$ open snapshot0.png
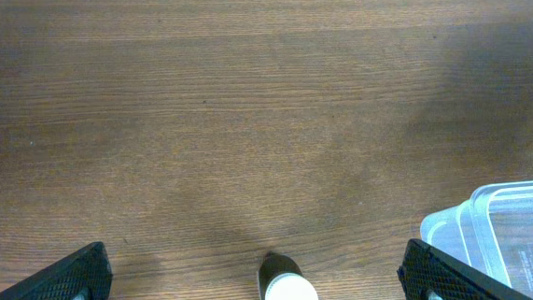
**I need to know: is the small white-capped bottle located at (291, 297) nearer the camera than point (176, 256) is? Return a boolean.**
True

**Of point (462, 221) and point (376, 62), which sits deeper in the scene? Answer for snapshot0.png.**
point (376, 62)

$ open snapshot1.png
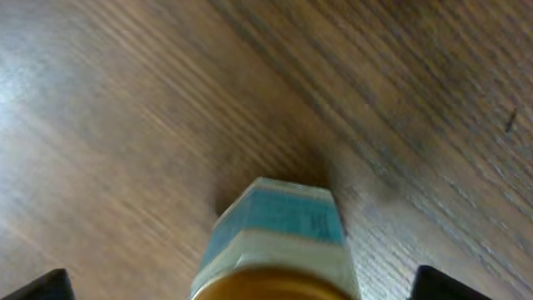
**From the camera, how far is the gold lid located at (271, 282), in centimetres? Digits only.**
6.9

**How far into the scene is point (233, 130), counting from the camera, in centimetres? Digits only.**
10.6

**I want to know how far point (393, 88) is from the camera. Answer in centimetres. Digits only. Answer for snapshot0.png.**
35.7

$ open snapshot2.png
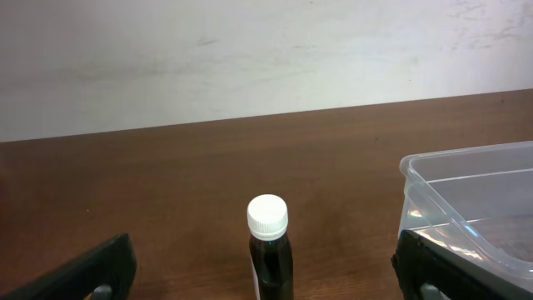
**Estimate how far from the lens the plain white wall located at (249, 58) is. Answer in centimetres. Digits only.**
56.6

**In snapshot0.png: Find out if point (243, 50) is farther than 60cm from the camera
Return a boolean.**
False

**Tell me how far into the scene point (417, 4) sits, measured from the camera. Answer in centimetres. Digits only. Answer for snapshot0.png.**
40.3

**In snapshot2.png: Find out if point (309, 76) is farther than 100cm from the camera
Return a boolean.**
False

